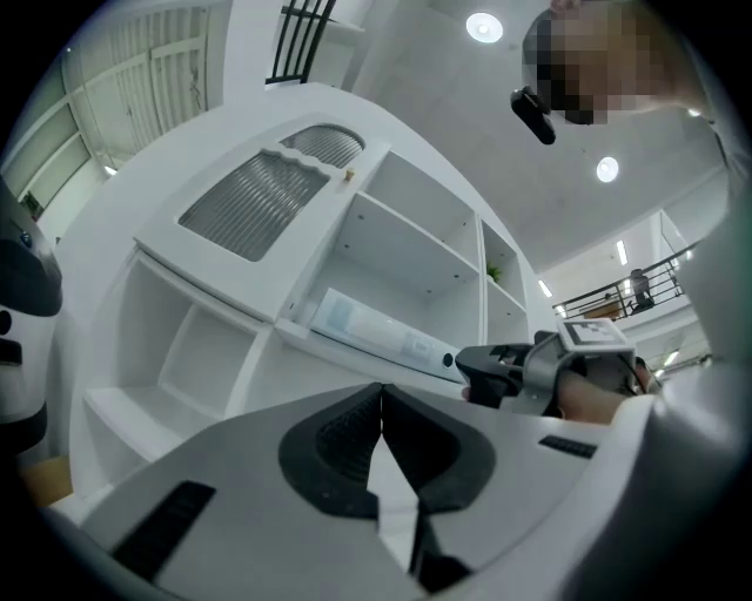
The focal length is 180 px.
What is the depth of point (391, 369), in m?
0.266
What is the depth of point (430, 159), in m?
1.223
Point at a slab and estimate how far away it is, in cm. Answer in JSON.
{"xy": [377, 329], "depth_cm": 24.8}
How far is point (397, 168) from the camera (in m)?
0.538
